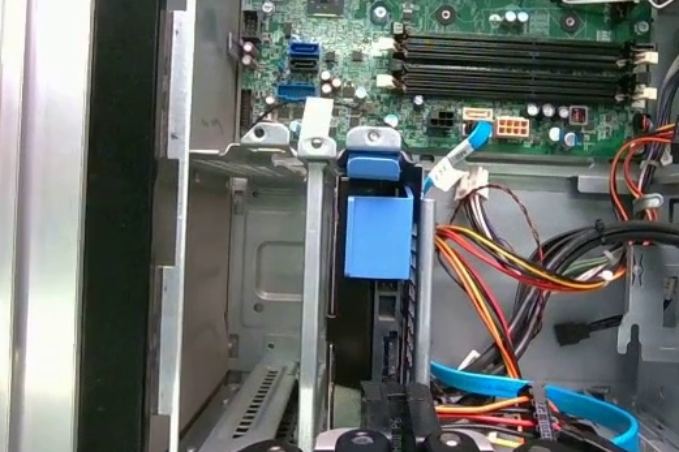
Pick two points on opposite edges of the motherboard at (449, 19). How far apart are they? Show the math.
Real span ≈ 24.2 cm
Edge pixels: (243, 17), (651, 21)
Apparent span = √((651 - 243)² + (21 - 17)²) = 408 px
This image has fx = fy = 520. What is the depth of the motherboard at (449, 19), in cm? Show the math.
Distance from the camera = focal length · real span / apparent span = 520 · 24.2 / 408 = 30.8 cm
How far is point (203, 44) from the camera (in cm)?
24.9
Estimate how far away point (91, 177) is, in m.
0.146
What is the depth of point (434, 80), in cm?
30.0
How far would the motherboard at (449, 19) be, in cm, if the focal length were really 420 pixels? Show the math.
Distance from the camera = focal length · real span / apparent span = 420 · 24.2 / 408 = 24.9 cm
